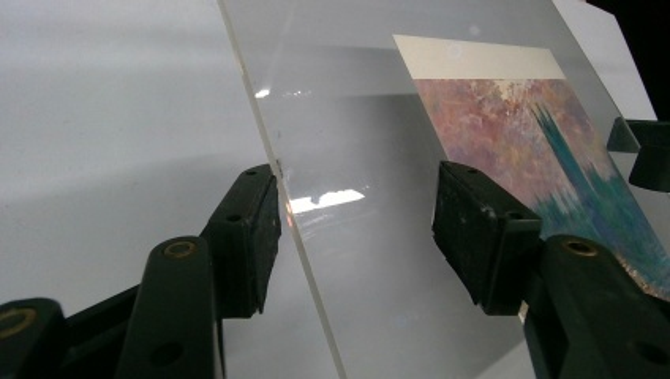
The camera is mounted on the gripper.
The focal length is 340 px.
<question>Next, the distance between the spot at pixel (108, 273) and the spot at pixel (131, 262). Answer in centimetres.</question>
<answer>approx. 0.7cm</answer>
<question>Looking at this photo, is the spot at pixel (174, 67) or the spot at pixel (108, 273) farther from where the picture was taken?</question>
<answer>the spot at pixel (174, 67)</answer>
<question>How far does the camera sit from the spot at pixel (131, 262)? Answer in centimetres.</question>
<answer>approx. 10.3cm</answer>
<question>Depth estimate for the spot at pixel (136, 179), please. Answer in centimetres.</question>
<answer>approx. 10.9cm</answer>
